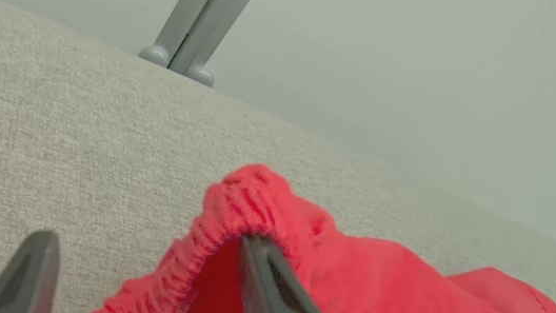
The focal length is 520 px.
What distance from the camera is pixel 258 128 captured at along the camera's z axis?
38.4 centimetres

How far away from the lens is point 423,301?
26.1 centimetres

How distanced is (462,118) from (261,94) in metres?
0.311

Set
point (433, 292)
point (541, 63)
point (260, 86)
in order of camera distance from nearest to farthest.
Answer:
point (433, 292) < point (260, 86) < point (541, 63)

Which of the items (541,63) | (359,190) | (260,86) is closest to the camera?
(359,190)

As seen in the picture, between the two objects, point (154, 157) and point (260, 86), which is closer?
point (154, 157)

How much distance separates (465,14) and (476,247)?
1.273ft

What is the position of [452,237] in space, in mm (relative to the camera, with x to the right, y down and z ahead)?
(129, 64, 439)

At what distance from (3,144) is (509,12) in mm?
701

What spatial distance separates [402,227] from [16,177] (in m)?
0.280

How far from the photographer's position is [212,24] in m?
0.673

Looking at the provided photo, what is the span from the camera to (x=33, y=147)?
0.218 m

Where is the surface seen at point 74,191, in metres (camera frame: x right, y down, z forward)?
(-0.088, 0.014, 0.215)

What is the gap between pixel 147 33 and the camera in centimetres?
65.3

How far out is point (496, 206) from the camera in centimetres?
102.8

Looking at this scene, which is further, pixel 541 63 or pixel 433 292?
pixel 541 63

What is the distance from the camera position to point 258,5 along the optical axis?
0.669 m

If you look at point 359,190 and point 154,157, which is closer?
point 154,157

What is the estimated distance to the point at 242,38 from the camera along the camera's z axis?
0.695 m

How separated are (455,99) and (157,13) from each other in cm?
44.9

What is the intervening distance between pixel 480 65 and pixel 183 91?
0.561m

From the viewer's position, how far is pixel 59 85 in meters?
0.267

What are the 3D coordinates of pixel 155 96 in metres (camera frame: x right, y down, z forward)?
(-0.076, -0.039, 0.326)
